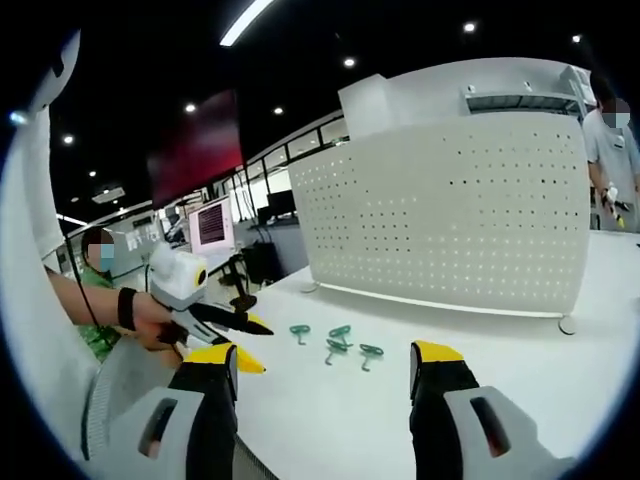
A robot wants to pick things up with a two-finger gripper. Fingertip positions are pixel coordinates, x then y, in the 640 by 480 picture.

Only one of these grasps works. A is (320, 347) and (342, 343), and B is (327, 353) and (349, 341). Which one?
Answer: B

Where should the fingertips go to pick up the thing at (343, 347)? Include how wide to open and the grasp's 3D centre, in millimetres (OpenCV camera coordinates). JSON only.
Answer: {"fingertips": [[327, 355], [345, 339]], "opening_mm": 53, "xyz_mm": [24, 182, 357]}

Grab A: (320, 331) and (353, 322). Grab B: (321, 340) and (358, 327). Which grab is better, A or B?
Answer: B

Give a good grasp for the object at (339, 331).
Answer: [[322, 339], [357, 328]]

